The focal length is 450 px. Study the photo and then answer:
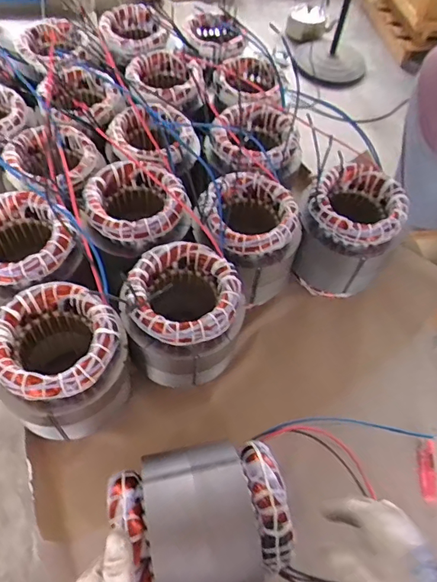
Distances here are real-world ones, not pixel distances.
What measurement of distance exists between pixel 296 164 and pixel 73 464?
0.56 meters

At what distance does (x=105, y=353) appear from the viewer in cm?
48.7

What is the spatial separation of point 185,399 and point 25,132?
1.564 feet

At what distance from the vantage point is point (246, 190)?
0.66 m

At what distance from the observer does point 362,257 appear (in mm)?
636

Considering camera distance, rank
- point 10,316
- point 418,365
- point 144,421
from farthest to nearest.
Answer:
point 418,365, point 144,421, point 10,316

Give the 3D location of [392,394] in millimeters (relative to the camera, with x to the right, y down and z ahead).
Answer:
(278, 166, 711)

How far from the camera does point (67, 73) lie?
784 mm

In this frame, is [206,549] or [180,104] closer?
[206,549]

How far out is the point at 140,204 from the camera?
681 mm

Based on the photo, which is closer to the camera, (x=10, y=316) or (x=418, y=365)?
(x=10, y=316)

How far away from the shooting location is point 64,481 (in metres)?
0.57

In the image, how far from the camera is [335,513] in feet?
1.42

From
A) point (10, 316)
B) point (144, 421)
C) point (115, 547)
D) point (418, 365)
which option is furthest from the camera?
point (418, 365)

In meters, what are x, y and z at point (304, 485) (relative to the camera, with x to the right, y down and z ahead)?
(0.118, 0.267, 0.612)

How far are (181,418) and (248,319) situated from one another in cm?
20.5

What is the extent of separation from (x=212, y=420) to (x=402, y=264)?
39.6 cm

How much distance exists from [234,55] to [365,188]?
38.4 cm

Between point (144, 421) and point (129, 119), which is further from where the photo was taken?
point (129, 119)

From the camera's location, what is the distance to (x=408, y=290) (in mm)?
759

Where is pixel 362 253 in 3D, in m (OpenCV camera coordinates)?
(0.211, -0.055, 0.655)

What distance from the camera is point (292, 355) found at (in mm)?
767

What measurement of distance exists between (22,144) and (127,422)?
450 millimetres
